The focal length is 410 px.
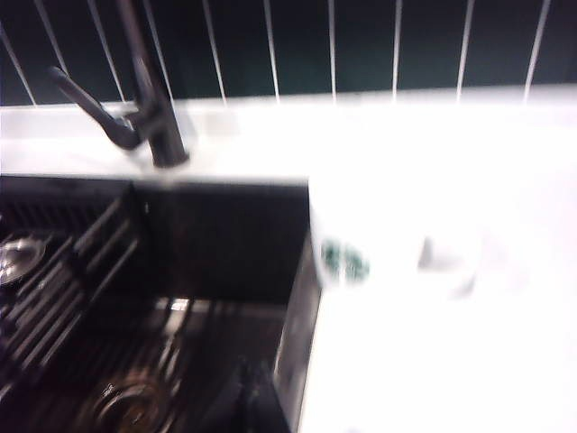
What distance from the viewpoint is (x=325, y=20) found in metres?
0.489

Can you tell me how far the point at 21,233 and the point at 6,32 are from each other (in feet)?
0.962

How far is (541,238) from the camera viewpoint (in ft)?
1.175

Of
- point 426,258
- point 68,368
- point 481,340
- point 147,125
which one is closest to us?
point 481,340

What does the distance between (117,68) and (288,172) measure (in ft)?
0.986

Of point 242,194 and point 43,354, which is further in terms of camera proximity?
point 242,194

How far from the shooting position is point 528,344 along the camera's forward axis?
0.908ft

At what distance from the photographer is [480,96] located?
19.75 inches

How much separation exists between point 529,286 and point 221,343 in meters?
0.380

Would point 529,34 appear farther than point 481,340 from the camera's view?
Yes

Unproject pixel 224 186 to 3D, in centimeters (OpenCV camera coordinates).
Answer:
(-8.0, -3.4, 47.6)

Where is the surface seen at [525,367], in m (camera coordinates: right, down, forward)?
(0.148, 0.097, 0.263)

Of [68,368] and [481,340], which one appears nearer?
[481,340]

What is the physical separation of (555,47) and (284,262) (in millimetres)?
400

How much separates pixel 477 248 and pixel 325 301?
0.142 m

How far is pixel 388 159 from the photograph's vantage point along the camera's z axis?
1.134 ft

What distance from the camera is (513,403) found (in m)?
0.246

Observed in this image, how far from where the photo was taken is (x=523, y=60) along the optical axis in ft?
1.559

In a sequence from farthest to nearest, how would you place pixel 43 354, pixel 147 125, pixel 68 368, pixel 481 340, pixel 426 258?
1. pixel 68 368
2. pixel 147 125
3. pixel 43 354
4. pixel 426 258
5. pixel 481 340

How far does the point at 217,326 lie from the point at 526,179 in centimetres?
42.3

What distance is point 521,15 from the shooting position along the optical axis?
449 millimetres

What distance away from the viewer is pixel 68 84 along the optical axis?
44.3 cm

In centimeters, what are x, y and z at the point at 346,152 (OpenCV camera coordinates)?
(4.6, -5.5, 35.5)
